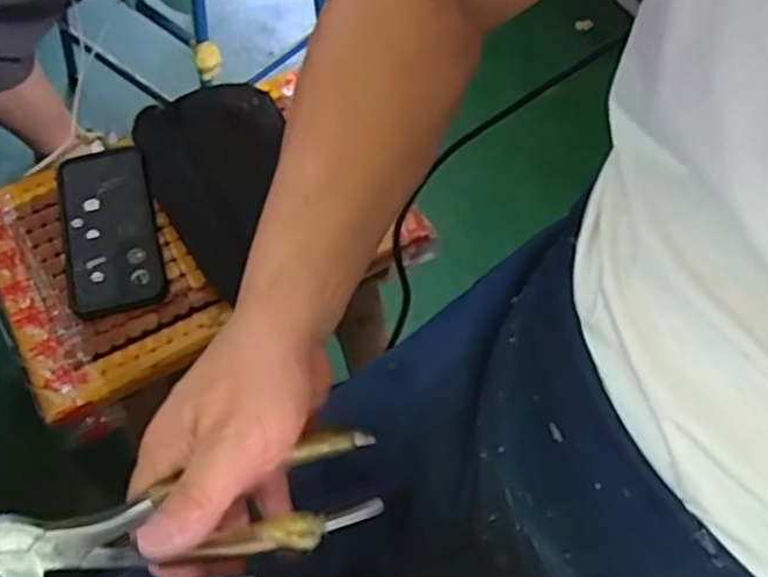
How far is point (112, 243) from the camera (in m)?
0.633
